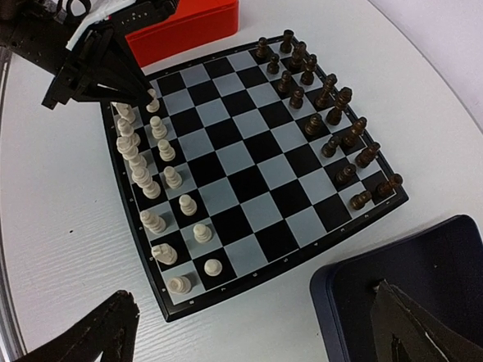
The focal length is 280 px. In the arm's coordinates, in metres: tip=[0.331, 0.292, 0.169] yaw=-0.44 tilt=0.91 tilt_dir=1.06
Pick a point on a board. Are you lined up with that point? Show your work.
Board: pixel (257, 177)
Where the gripper would land, going straight down: (241, 299)
Gap right in the image ~ 0.017 m
Gap up in the image ~ 0.119 m
Image right, in the arm's axes = (cos(yaw), sin(yaw)) = (cos(-0.44), sin(-0.44)) = (0.905, -0.426)
Image up, in the arm's axes = (-sin(yaw), cos(yaw)) = (0.426, 0.905)
Move = gap right * image right + gap up * image up = 0.017 * (0.905, -0.426) + 0.119 * (0.426, 0.905) = (0.066, 0.100) m
New position = tip + move = (0.331, 0.292) + (0.066, 0.100) = (0.397, 0.392) m
Distance to move = sqrt(0.066**2 + 0.100**2) = 0.120 m
Lined up (within 0.02 m)? 0.120 >= 0.02, so no
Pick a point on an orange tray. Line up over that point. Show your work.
Orange tray: pixel (205, 18)
Where the gripper would land, going straight down: (241, 299)
Gap right in the image ~ -0.052 m
Gap up in the image ~ 0.337 m
Image right, in the arm's axes = (cos(yaw), sin(yaw)) = (cos(-0.44), sin(-0.44)) = (0.905, -0.426)
Image up, in the arm's axes = (-sin(yaw), cos(yaw)) = (0.426, 0.905)
Move = gap right * image right + gap up * image up = -0.052 * (0.905, -0.426) + 0.337 * (0.426, 0.905) = (0.097, 0.327) m
New position = tip + move = (0.331, 0.292) + (0.097, 0.327) = (0.428, 0.619) m
Distance to move = sqrt(0.097**2 + 0.327**2) = 0.341 m
Lined up before the move (within 0.02 m)? 0.341 >= 0.02, so no
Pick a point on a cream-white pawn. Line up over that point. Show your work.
Cream-white pawn: pixel (189, 205)
Where the gripper would land, going straight down: (241, 299)
Gap right in the image ~ -0.047 m
Gap up in the image ~ 0.082 m
Image right, in the arm's axes = (cos(yaw), sin(yaw)) = (cos(-0.44), sin(-0.44)) = (0.905, -0.426)
Image up, in the arm's axes = (-sin(yaw), cos(yaw)) = (0.426, 0.905)
Move = gap right * image right + gap up * image up = -0.047 * (0.905, -0.426) + 0.082 * (0.426, 0.905) = (-0.008, 0.094) m
New position = tip + move = (0.331, 0.292) + (-0.008, 0.094) = (0.323, 0.386) m
Distance to move = sqrt((-0.008)**2 + 0.094**2) = 0.094 m
Lined up before the move (within 0.02 m)? 0.094 >= 0.02, so no
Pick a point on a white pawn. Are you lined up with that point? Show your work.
White pawn: pixel (174, 179)
Where the gripper would land, going straight down: (241, 299)
Gap right in the image ~ -0.064 m
Gap up in the image ~ 0.108 m
Image right, in the arm's axes = (cos(yaw), sin(yaw)) = (cos(-0.44), sin(-0.44)) = (0.905, -0.426)
Image up, in the arm's axes = (-sin(yaw), cos(yaw)) = (0.426, 0.905)
Move = gap right * image right + gap up * image up = -0.064 * (0.905, -0.426) + 0.108 * (0.426, 0.905) = (-0.012, 0.125) m
New position = tip + move = (0.331, 0.292) + (-0.012, 0.125) = (0.319, 0.417) m
Distance to move = sqrt((-0.012)**2 + 0.125**2) = 0.126 m
Lined up (within 0.02 m)? 0.126 >= 0.02, so no
